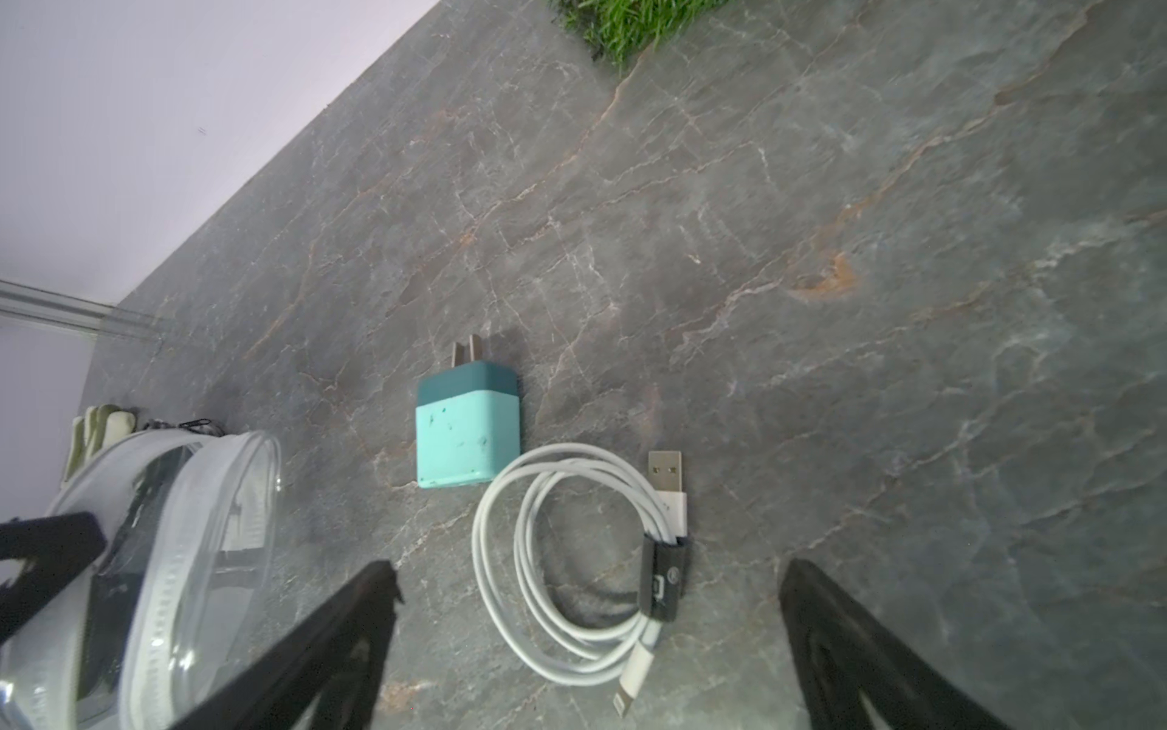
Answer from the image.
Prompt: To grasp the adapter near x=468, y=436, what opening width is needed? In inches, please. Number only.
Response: 1.8

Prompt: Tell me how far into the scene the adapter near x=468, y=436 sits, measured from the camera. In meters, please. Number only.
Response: 0.164

